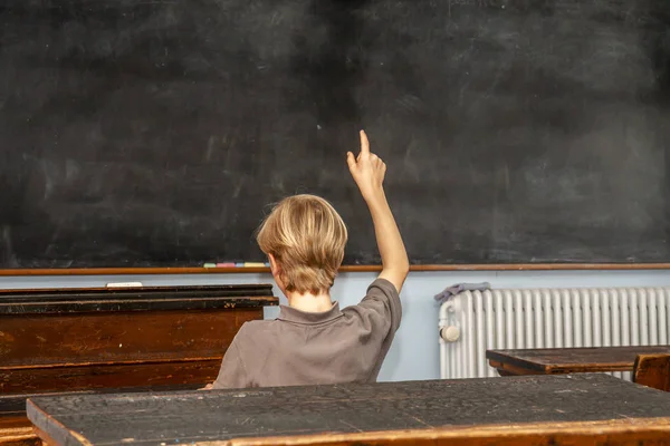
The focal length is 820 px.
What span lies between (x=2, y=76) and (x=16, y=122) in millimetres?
203

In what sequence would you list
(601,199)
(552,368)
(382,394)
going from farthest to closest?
(601,199), (552,368), (382,394)

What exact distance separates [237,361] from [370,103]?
8.74 ft

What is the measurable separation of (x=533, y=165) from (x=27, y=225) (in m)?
2.45

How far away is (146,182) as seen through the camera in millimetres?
3646

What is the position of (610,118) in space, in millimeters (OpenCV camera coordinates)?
(1454, -551, 4336)

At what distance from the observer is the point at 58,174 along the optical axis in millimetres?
3531

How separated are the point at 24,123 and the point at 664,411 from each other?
3094 millimetres

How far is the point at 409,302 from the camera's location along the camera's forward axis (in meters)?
4.04

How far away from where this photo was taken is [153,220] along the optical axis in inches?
144

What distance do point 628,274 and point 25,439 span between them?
340 centimetres

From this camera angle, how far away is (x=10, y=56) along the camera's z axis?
3506mm

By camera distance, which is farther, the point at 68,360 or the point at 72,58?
the point at 72,58

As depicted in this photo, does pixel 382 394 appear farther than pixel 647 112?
No

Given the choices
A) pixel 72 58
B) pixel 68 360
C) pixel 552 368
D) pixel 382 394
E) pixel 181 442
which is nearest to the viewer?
pixel 181 442

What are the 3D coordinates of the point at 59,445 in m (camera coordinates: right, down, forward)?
(-0.32, 0.26, 0.96)

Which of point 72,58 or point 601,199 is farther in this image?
point 601,199

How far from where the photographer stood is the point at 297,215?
161cm

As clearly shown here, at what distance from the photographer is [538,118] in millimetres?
4242

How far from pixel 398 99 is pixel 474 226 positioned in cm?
74

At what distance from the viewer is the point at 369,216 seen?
13.0 ft

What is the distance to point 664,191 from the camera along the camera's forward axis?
4.37m

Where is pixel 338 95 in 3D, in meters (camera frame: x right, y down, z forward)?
(0.02, -0.61, 3.94)
